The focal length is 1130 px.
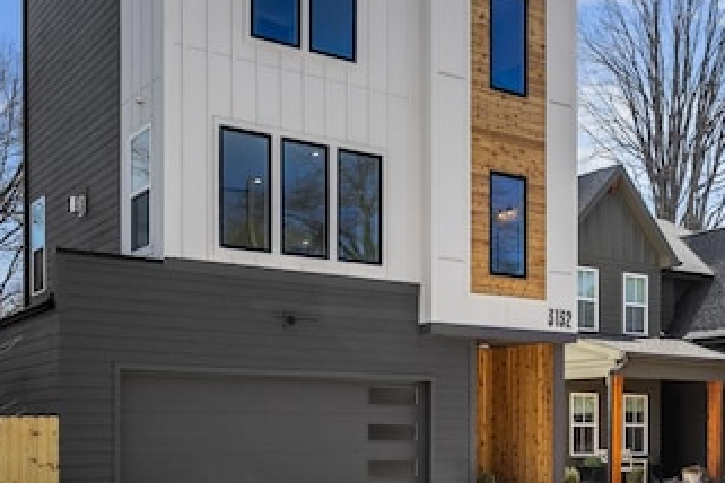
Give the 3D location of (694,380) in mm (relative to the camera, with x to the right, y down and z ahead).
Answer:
(6698, 2778, 23371)

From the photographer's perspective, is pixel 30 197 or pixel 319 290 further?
pixel 30 197

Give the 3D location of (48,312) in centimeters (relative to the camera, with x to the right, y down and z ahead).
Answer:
(-366, 82, 1324)

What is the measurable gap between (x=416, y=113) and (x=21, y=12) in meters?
8.31

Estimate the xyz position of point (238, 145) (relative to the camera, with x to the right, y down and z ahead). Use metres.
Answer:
(-1.58, -1.22, 14.35)

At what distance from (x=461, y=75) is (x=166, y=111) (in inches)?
194

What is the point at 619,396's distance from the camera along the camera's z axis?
21.8 meters

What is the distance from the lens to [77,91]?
17115mm

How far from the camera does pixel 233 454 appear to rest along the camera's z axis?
47.2ft

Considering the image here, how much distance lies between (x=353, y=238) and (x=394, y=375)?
2004mm

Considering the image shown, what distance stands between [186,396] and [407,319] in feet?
11.6

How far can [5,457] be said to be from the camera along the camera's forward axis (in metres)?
12.4

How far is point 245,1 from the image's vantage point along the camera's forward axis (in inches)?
566

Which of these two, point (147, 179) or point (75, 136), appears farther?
point (75, 136)

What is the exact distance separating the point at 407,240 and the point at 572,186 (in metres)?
3.53

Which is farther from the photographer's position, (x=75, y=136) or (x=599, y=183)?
(x=599, y=183)

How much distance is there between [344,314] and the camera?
15.3 m

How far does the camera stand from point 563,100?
59.5ft

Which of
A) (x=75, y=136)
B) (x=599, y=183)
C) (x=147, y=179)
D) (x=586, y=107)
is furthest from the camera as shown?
(x=586, y=107)

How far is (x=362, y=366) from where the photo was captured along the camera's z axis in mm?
15531

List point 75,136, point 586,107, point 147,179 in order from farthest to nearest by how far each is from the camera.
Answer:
1. point 586,107
2. point 75,136
3. point 147,179

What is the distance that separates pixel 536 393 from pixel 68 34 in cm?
961

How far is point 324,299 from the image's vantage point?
1514 cm
